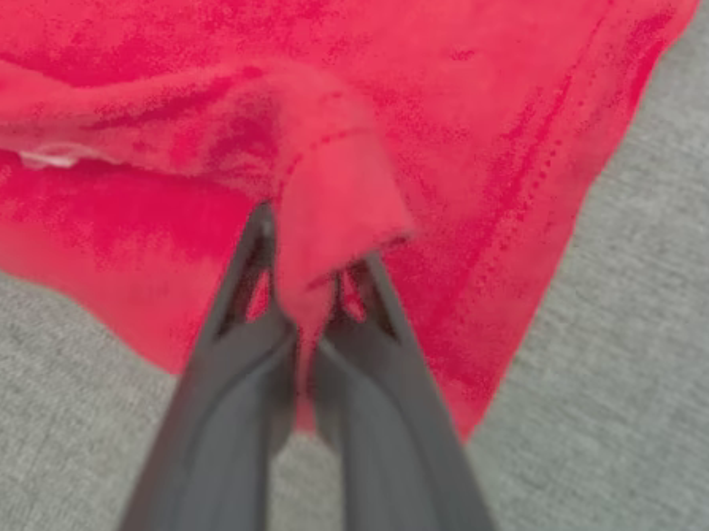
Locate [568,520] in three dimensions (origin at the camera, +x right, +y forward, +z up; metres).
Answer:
(0.041, 0.161, -0.049)

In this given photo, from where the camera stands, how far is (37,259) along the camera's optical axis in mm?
162

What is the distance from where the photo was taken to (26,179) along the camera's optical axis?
16.2cm

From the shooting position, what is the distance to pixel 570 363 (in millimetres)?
164

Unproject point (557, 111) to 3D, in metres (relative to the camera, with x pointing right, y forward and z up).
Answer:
(0.044, 0.170, 0.034)

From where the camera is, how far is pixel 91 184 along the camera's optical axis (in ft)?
0.530

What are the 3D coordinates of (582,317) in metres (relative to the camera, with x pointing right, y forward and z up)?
(0.046, 0.165, -0.010)

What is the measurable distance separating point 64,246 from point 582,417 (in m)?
0.111

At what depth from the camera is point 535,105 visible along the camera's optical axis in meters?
0.170

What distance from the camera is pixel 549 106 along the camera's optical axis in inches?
6.70

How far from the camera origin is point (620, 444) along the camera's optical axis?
0.532 ft

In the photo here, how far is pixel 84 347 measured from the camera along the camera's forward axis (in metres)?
0.162

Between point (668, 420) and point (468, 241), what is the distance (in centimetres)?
5.2

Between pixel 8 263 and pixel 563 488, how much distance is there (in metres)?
0.123

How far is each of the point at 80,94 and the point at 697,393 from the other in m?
0.138

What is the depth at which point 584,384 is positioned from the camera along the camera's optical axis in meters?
0.163

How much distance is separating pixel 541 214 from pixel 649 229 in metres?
0.023
